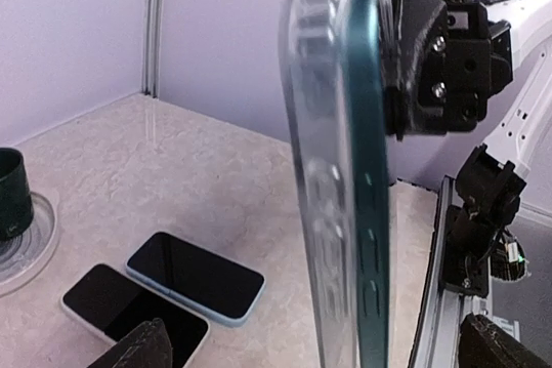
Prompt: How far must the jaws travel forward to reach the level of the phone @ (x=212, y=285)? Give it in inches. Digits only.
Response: 8.0

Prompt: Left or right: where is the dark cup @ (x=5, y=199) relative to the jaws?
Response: left

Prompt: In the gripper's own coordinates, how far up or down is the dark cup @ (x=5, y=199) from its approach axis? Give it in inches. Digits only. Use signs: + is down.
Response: 3.3

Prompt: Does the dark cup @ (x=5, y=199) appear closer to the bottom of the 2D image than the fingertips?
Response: no

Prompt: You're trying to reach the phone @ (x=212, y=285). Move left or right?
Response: left

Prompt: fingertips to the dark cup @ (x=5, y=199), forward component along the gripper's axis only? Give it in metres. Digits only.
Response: 0.196

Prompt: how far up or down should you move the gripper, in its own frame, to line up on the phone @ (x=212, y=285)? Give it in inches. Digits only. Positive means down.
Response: 7.3

